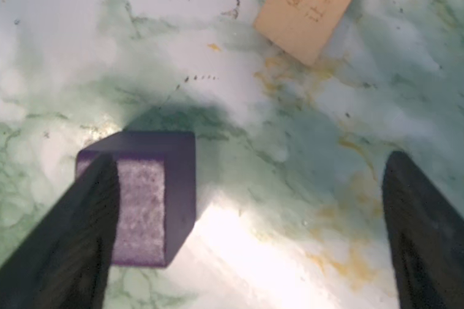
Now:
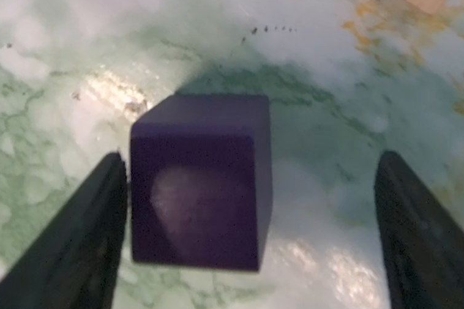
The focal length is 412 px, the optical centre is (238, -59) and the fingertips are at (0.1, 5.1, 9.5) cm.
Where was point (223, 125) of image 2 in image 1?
[162, 154]
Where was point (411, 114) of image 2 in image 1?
[305, 146]
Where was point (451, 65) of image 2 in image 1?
[335, 106]
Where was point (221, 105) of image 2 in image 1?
[160, 139]
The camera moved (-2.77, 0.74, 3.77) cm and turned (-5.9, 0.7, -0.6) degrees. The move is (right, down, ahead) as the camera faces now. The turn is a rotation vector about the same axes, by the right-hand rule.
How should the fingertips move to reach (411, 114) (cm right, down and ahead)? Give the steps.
Same point in image 1: (305, 146)
Lens distortion: small
With the camera's turn undone = (305, 146) rotated by (5.9, -0.7, 0.6) degrees = (295, 96)
Shift in x = 295 - 411 = -116 px
Pixels from centre = 295 - 238 = 57 px
Depth = (focal length * move right - pixels from centre * move ahead) / shift = (412 * (-2.77) - 57 * 3.77) / (-116) = (-1141.24 - 214.89) / (-116) = -1356.13 / (-116) = 11.7 cm
Right of the camera: about 4.9 cm
Down from the camera: about 4.6 cm
Offset = (right, down, depth) - fingertips = (4.9, 4.6, 11.7) - (0.1, 5.1, 9.5) = (4.8, -0.5, 2.2) cm
Is that point where the fingertips would close? no
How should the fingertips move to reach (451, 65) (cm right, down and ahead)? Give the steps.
Same point in image 1: (335, 106)
Lens distortion: small
With the camera's turn undone = (335, 106) rotated by (5.9, -0.7, 0.6) degrees = (325, 59)
Shift in x = 325 - 451 = -126 px
Pixels from centre = 325 - 238 = 87 px
Depth = (focal length * move right - pixels from centre * move ahead) / shift = (412 * (-2.77) - 87 * 3.77) / (-126) = (-1141.24 - 327.99) / (-126) = -1469.23 / (-126) = 11.7 cm
Right of the camera: about 6.0 cm
Down from the camera: about 3.3 cm
Offset = (right, down, depth) - fingertips = (6.0, 3.3, 11.7) - (0.1, 5.1, 9.5) = (5.9, -1.8, 2.2) cm
Is that point where the fingertips would close? no
